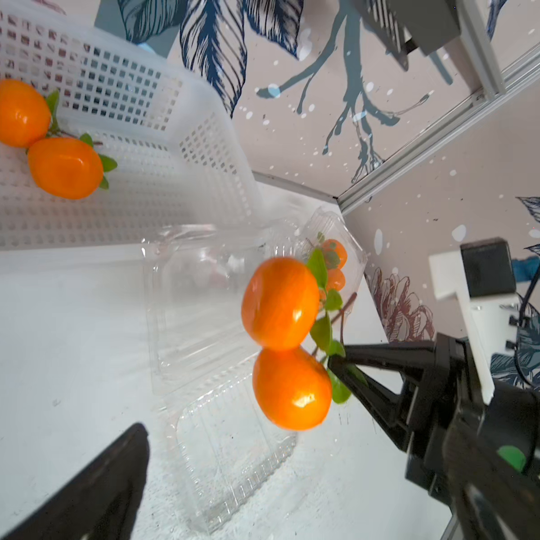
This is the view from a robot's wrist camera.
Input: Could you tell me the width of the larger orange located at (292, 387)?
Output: 2.1 inches
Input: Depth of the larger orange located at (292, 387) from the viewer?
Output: 8.0 inches
